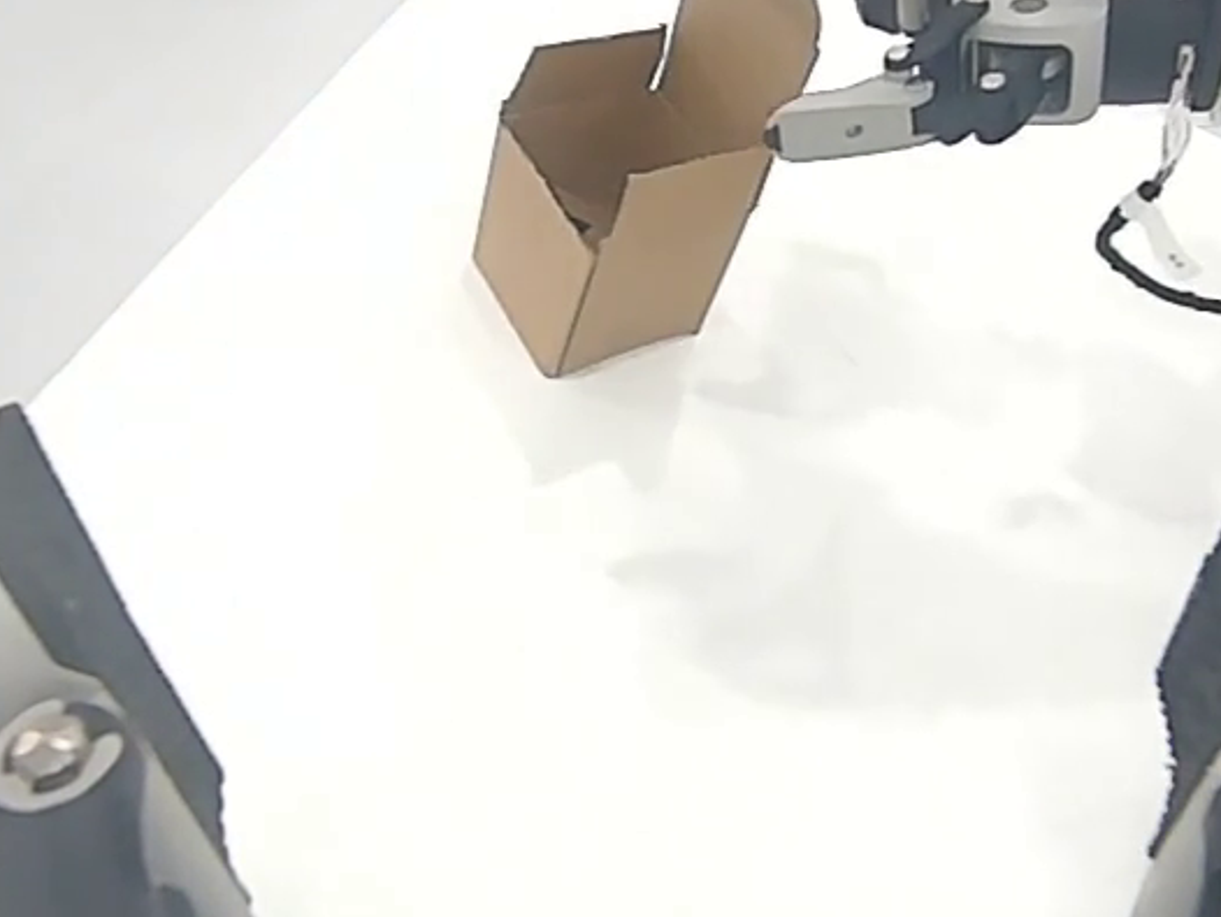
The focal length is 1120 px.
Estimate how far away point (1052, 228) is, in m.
0.645
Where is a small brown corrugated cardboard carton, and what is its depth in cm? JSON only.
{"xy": [609, 119], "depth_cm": 47.5}
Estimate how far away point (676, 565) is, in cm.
45.2
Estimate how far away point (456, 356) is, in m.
0.484
